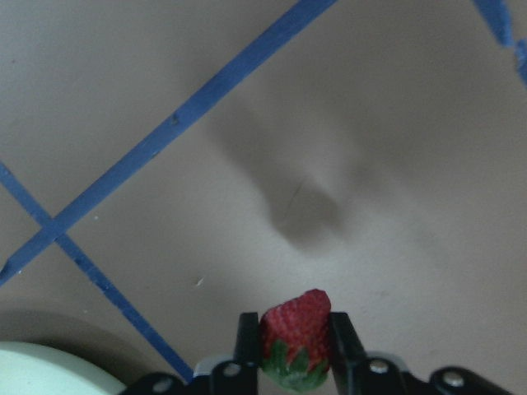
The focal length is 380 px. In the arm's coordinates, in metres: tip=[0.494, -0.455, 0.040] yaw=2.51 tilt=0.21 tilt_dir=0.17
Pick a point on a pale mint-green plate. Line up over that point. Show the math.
Pale mint-green plate: at (34, 369)
Spot straight below the gripper: (293, 336)
Gap right in the image ≈ -0.168 m
Gap up in the image ≈ -0.066 m
Image right, in the arm's axes = (cos(yaw), sin(yaw)) = (cos(2.51), sin(2.51)) = (-0.807, 0.590)
Image up, in the arm's axes = (-sin(yaw), cos(yaw)) = (-0.590, -0.807)
Move = gap right * image right + gap up * image up = -0.168 * (-0.807, 0.590) + (-0.066) * (-0.590, -0.807) = (0.175, -0.046) m
Goal = tip + move = (0.494, -0.455) + (0.175, -0.046) = (0.669, -0.501) m
Length of the move = sqrt(0.175^2 + (-0.046)^2) = 0.181 m
Already lined up (within 0.02 m)? 0.181 >= 0.02, so no
